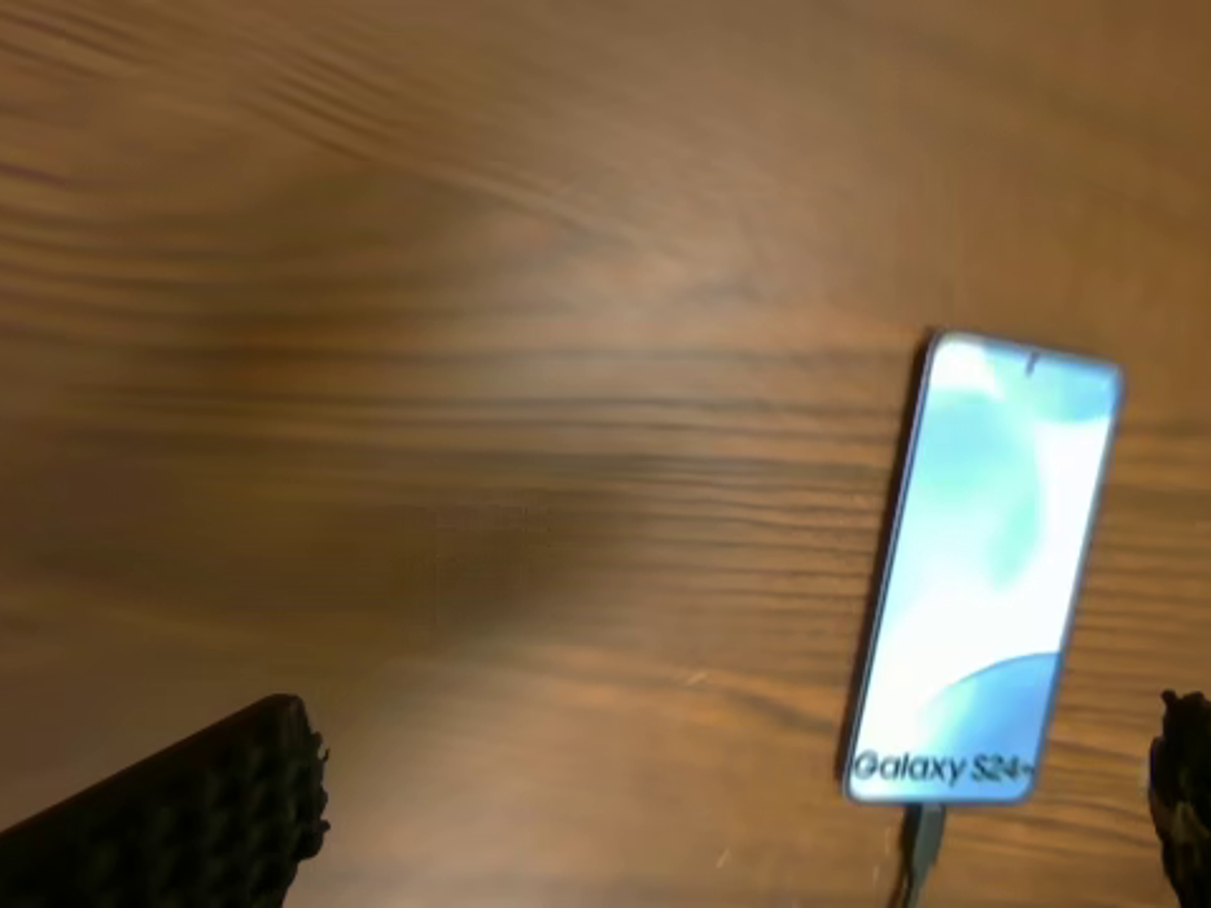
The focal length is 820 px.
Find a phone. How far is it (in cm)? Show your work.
Pixel: (1017, 404)
Edges: (932, 801), (1029, 349)
Apparent size = sqrt((1029 - 932)**2 + (801 - 349)**2) = 462 px
Real size ~ 15.6 cm
Distance = focal length * real size / apparent size = 820 * 15.6 / 462 = 27.7 cm
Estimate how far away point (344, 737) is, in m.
0.231
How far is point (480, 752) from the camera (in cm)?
24.2
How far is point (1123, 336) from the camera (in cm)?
28.3
